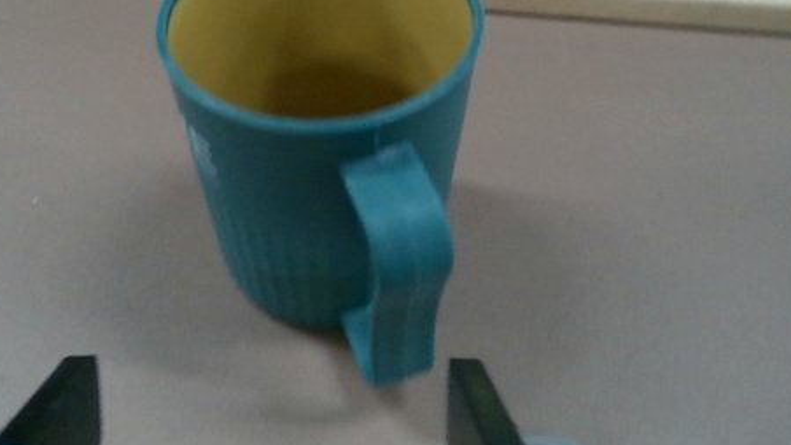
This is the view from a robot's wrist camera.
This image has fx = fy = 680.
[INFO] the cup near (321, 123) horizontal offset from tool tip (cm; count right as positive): 1.2
